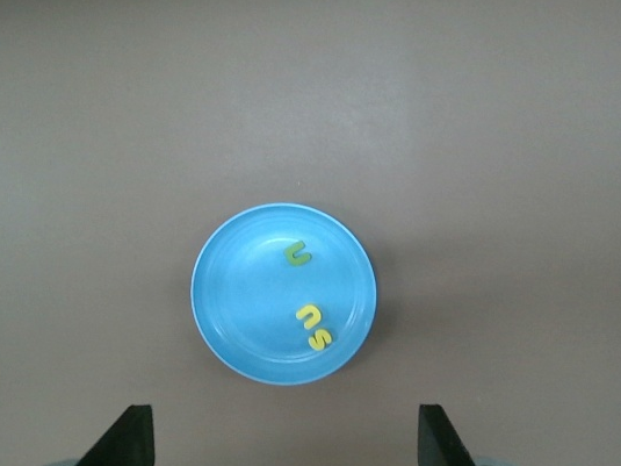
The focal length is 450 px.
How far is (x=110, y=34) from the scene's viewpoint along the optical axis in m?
0.48

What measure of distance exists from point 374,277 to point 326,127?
0.17 metres

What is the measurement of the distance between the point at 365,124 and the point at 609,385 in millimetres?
401

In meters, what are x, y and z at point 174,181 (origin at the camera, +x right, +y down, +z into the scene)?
(-0.148, -0.055, 0.493)

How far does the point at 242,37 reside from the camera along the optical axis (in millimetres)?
474

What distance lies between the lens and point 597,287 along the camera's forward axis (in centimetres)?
48.5

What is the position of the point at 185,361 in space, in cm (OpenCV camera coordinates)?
(-14.4, 14.8, 51.4)

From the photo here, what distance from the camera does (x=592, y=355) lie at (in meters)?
0.49

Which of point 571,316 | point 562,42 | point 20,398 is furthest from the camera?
point 20,398

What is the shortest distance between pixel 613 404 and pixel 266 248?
0.43 metres

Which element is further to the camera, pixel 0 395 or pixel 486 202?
pixel 0 395

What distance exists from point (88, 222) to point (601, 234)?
0.56m

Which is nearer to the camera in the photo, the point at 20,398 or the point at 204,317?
the point at 204,317

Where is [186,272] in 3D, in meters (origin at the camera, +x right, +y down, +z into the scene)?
(-0.139, 0.044, 0.503)

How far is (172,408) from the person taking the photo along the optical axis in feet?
1.71

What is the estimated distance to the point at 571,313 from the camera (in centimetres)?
48.9

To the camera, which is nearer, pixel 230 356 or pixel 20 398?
pixel 230 356

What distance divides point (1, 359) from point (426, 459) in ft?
1.84

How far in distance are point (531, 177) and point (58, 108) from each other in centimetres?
51.3

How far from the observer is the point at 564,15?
0.46 meters

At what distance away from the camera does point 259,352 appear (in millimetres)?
498

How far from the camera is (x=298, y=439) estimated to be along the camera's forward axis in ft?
1.70

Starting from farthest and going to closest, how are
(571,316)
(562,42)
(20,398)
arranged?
1. (20,398)
2. (571,316)
3. (562,42)
